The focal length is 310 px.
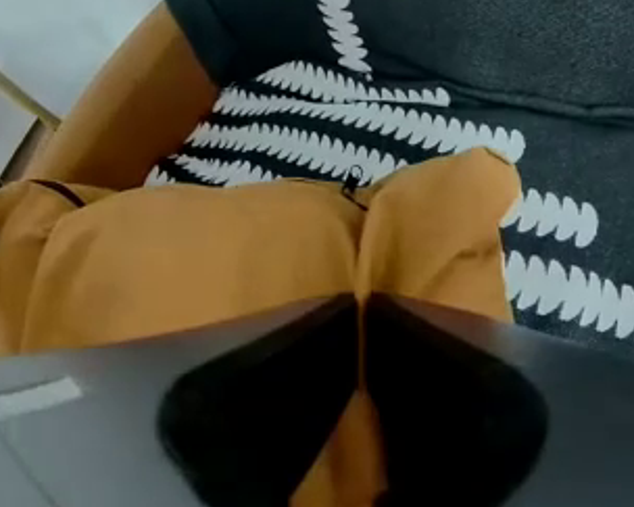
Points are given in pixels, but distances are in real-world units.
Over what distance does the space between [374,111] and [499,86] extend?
0.146 m

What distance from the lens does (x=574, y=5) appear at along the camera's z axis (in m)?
0.145

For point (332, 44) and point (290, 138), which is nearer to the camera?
point (332, 44)

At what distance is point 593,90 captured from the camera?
0.660ft

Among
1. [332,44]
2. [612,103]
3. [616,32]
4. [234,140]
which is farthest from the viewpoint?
[234,140]

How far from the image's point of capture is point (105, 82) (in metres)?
0.348

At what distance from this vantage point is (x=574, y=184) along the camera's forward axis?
23.2 cm

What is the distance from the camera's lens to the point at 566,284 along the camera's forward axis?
22.3 centimetres

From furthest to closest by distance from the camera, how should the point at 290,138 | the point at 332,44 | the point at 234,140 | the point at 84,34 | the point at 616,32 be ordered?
1. the point at 84,34
2. the point at 234,140
3. the point at 290,138
4. the point at 332,44
5. the point at 616,32

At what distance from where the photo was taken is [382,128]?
12.94 inches

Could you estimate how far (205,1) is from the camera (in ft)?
1.089

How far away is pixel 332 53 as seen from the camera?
331 millimetres

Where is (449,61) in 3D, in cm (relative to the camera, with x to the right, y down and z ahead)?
(13.4, -18.9, 25.8)

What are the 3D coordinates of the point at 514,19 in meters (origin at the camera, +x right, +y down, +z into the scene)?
(0.168, -0.190, 0.184)

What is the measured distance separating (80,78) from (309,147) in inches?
37.72

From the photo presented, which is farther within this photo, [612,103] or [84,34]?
[84,34]

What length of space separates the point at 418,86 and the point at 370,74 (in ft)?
0.214

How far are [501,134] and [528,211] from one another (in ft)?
0.289

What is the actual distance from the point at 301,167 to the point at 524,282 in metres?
0.266

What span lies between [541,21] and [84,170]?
20.88 inches

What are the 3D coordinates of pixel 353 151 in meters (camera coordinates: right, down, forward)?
(0.040, -0.113, 0.341)

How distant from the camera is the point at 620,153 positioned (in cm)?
21.2
